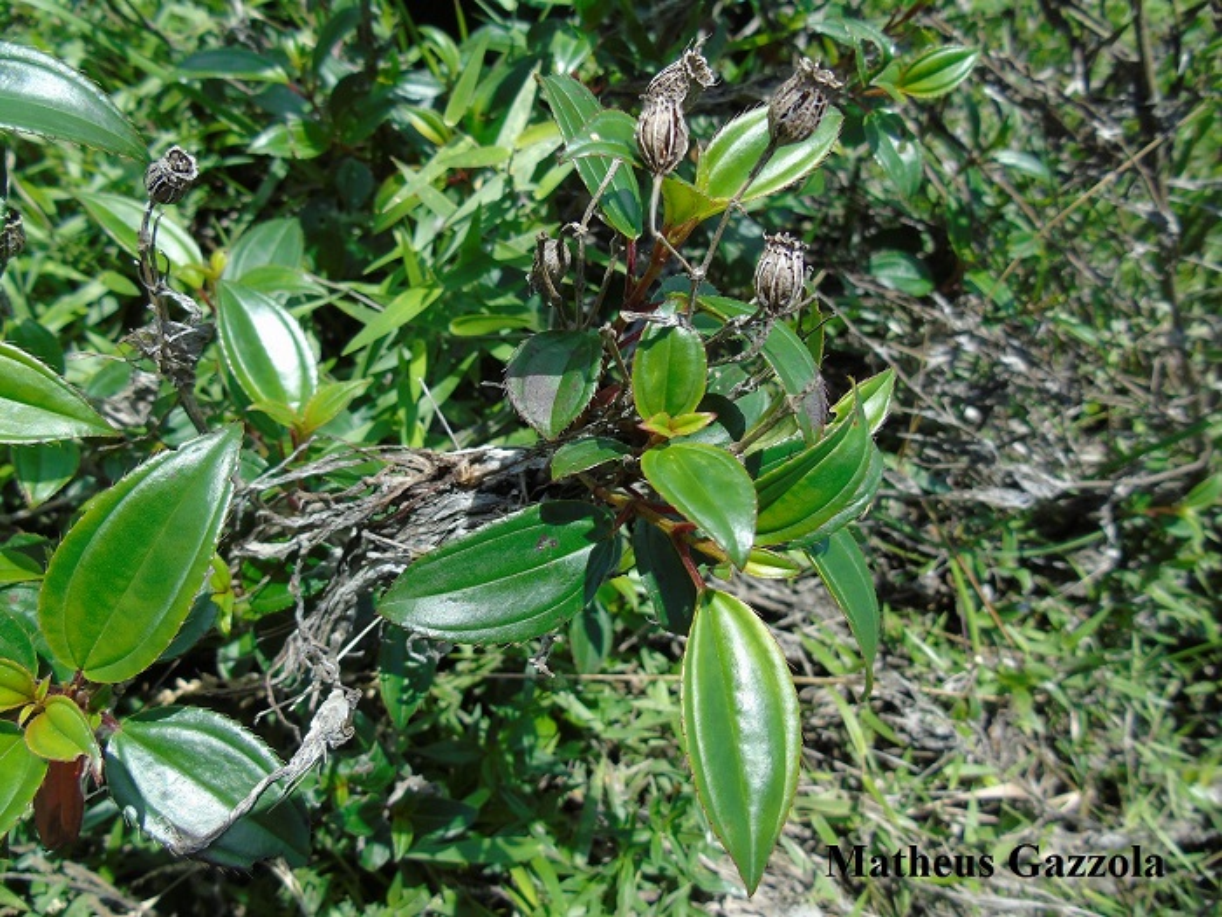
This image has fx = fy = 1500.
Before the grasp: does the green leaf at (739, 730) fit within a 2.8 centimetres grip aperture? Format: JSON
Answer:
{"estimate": true}
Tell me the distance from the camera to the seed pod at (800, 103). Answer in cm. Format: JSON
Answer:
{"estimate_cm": 22.2}
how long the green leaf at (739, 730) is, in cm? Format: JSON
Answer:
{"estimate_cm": 4.4}
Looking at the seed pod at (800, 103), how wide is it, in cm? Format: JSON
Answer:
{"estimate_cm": 0.8}
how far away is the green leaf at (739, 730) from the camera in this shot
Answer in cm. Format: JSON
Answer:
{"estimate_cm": 22.4}
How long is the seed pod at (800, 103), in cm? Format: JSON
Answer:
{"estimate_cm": 1.3}
